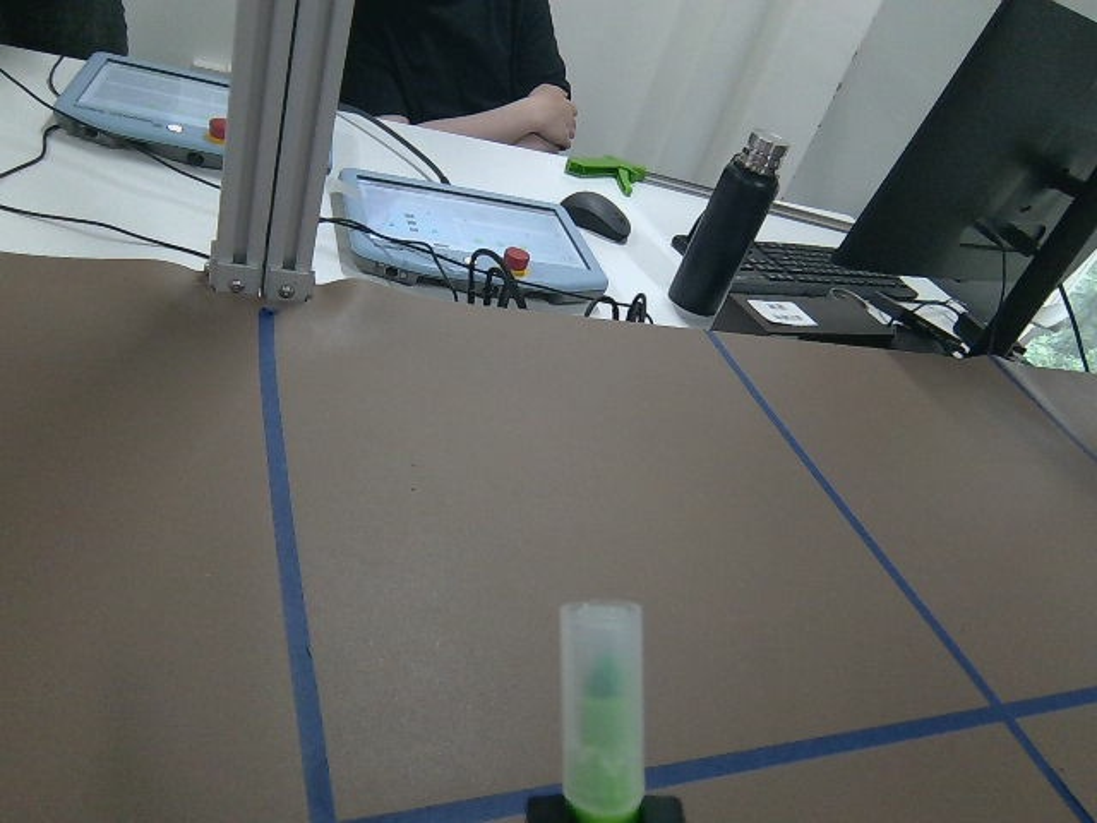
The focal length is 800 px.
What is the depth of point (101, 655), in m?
0.329
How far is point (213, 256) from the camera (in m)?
0.537
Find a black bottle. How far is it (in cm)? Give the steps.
Position in the image: (729, 223)
Edge pixels: (686, 309), (772, 134)
Size in the image = √((772 - 686)² + (309 - 134)²) = 195 px
Real size ≈ 23.1 cm
Depth = focal length · real size / size in the image = 800 · 23.1 / 195 = 94.8 cm
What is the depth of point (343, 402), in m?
0.504
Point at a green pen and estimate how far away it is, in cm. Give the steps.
Position in the image: (600, 630)
Edge pixels: (563, 712), (642, 711)
Size in the image = √((642 - 563)² + (712 - 711)²) = 79 px
Real size ≈ 1.5 cm
Depth = focal length · real size / size in the image = 800 · 1.5 / 79 = 15.2 cm
